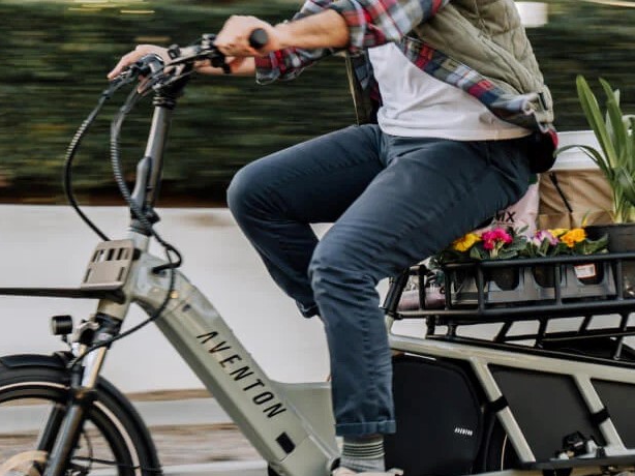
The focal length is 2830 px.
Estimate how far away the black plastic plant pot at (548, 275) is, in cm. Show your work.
Endpoints: (531, 271), (564, 271)
Actual size ≈ 9.0 cm
Size in the image = 564 - 531 = 33 px
Distance = focal length * actual size / size in the image = 2830 * 9.0 / 33 = 771.8 cm
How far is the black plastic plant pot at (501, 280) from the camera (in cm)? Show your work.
Endpoints: (487, 278), (519, 278)
Actual size ≈ 8.8 cm
Size in the image = 519 - 487 = 32 px
Distance = focal length * actual size / size in the image = 2830 * 8.8 / 32 = 778.3 cm
